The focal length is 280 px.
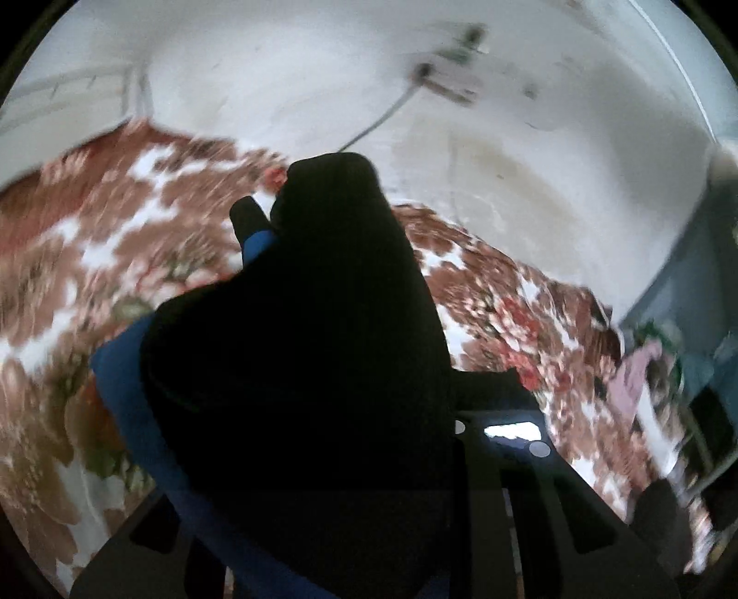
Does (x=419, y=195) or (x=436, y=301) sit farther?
(x=419, y=195)

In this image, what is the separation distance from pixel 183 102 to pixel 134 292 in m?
0.695

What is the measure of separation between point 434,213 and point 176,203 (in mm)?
631

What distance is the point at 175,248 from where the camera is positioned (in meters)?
0.348

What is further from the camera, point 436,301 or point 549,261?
point 549,261

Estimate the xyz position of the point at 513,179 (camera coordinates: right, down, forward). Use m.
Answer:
(0.392, -0.353, 0.670)

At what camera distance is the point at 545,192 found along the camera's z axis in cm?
68.0

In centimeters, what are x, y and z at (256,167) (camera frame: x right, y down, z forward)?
(-28.8, -33.3, 58.3)

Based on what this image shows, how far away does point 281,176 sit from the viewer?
59.8cm

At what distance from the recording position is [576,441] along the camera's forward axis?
44.5 centimetres

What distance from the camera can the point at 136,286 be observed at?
10.71 inches

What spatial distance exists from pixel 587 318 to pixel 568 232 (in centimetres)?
34.8

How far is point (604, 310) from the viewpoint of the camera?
85.5 cm

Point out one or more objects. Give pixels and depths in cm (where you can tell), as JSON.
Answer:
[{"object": "floral bedsheet", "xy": [92, 240]}, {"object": "white wall", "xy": [300, 83], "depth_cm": 53.9}, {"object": "black garment", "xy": [313, 349]}]

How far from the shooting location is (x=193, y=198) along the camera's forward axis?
1.451 ft

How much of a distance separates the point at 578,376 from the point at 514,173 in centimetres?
60.4

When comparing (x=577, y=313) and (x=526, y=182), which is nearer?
(x=526, y=182)

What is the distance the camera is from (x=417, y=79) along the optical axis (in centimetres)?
52.9
